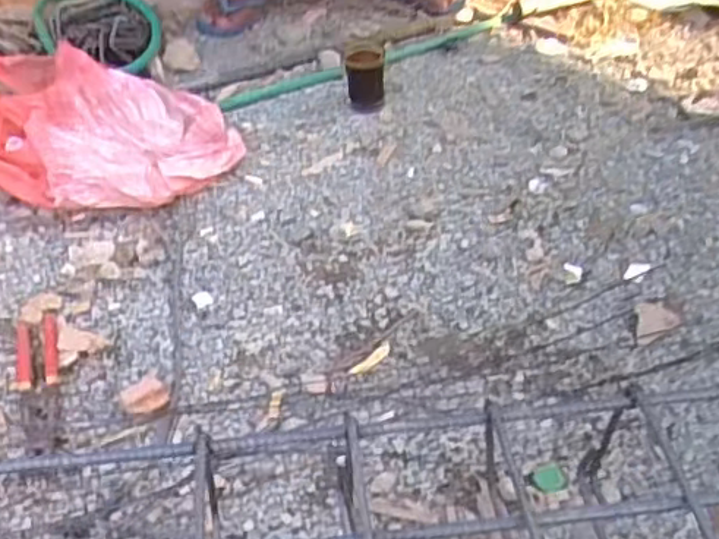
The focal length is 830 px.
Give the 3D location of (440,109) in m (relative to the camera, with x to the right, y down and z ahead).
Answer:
(0.126, -0.252, 1.319)

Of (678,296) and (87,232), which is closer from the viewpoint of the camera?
(678,296)

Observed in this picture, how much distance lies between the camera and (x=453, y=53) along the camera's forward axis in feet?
4.770

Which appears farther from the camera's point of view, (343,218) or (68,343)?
(343,218)

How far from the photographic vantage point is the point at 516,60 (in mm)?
1419

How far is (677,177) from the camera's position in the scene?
1149 mm

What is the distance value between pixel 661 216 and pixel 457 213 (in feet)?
0.845

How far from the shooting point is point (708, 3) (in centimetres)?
148.3

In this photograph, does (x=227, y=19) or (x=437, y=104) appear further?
(x=227, y=19)

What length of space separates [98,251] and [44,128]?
0.735ft

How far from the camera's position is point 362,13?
1576 millimetres

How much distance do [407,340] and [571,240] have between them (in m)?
0.264

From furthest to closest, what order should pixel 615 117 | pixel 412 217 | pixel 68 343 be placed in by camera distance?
pixel 615 117, pixel 412 217, pixel 68 343

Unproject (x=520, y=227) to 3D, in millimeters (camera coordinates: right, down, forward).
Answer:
(209, -54, 1093)

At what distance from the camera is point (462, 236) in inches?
42.76

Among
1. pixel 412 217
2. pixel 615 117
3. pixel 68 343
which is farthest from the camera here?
pixel 615 117

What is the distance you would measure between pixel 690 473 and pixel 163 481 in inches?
20.55

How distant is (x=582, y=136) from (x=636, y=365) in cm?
43.8

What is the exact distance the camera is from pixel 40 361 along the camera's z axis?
94.5cm

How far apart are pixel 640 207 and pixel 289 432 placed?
0.560m

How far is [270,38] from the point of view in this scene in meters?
1.541

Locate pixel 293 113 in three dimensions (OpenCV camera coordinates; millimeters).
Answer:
(-106, -250, 1333)

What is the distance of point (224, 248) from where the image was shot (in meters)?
1.087
